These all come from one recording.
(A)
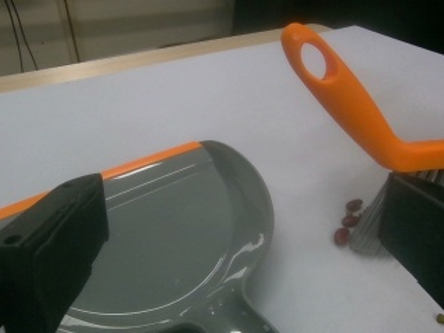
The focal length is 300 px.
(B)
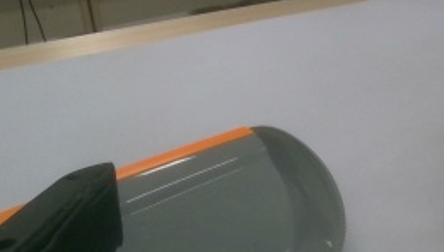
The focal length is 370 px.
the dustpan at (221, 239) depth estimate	8.2 in
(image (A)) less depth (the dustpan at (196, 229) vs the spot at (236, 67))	The dustpan at (196, 229)
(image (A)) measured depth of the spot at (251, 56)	18.5 in
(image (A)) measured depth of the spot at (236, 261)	7.7 in
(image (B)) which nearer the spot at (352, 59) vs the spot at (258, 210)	The spot at (258, 210)
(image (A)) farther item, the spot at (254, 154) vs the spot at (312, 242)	The spot at (254, 154)
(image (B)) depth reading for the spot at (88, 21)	56.2 in
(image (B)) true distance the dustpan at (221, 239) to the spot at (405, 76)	11.1 in
